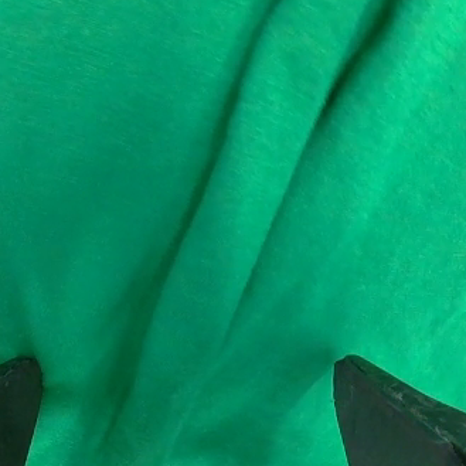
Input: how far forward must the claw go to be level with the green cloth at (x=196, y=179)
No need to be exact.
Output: 17 mm
